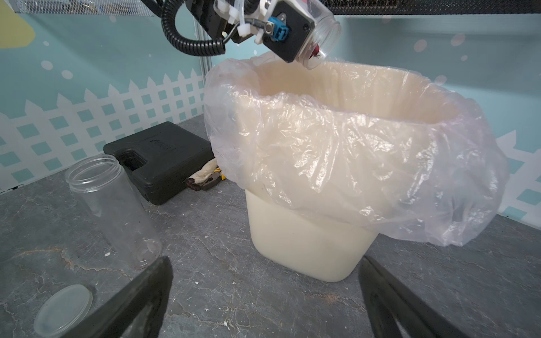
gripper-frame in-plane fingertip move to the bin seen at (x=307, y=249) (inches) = right: 2.2, down: 4.9
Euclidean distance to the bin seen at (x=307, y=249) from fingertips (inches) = 7.1
